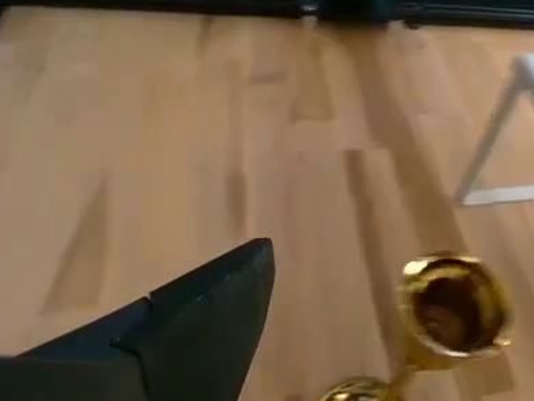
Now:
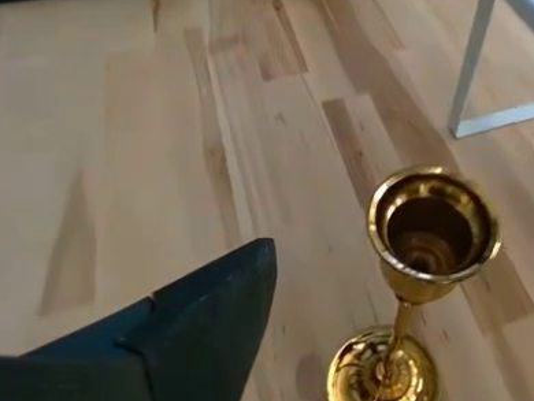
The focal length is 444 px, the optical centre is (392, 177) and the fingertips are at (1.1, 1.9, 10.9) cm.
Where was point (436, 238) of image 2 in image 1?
[452, 315]
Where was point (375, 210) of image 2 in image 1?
[406, 281]
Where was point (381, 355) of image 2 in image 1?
out of view
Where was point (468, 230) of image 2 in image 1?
[484, 314]
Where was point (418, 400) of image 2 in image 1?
out of view
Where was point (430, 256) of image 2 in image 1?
[444, 329]
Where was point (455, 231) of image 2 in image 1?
[472, 313]
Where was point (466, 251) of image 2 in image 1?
[477, 332]
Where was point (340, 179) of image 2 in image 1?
[347, 226]
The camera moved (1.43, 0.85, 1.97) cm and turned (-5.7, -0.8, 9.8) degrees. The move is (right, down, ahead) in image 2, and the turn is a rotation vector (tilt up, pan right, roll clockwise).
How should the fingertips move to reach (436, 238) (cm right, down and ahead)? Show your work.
In image 1: (452, 315)
Lens distortion: small
Corrected for the turn = (452, 315) rotated by (5.7, 0.8, -9.8) degrees = (475, 256)
Disparity in x = 475 - 436 = 39 px
Pixels from centre = 475 - 392 = 83 px
Depth = (focal length × move right - pixels from centre × move ahead) / disparity = (444 × 1.43 - 83 × 1.97) / 39 = (634.92 - 163.51) / 39 = 471.41 / 39 = 12.1 cm
Right of the camera = (x - centre x) × depth / focal length = (436 - 392) × 12.1 / 444 = 1.2 cm
Down from the camera = (y - centre y) × depth / focal length = (238 - 177) × 12.1 / 444 = 1.7 cm
Offset = (right, down, depth) - fingertips = (1.2, 1.7, 12.1) - (1.1, 1.9, 10.9) = (0.1, -0.2, 1.2) cm
Between the fingers? maybe
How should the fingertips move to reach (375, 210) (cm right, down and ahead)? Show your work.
In image 1: (406, 281)
Lens distortion: small
Corrected for the turn = (406, 281) rotated by (5.7, 0.8, -9.8) degrees = (425, 231)
Disparity in x = 425 - 375 = 50 px
Pixels from centre = 425 - 392 = 33 px
Depth = (focal length × move right - pixels from centre × move ahead) / disparity = (444 × 1.43 - 33 × 1.97) / 50 = (634.92 - 65.01) / 50 = 569.91 / 50 = 11.4 cm
Right of the camera = (x - centre x) × depth / focal length = (375 - 392) × 11.4 / 444 = -0.4 cm
Down from the camera = (y - centre y) × depth / focal length = (210 - 177) × 11.4 / 444 = 0.8 cm
Offset = (right, down, depth) - fingertips = (-0.4, 0.8, 11.4) - (1.1, 1.9, 10.9) = (-1.5, -1.1, 0.5) cm
Between the fingers? maybe
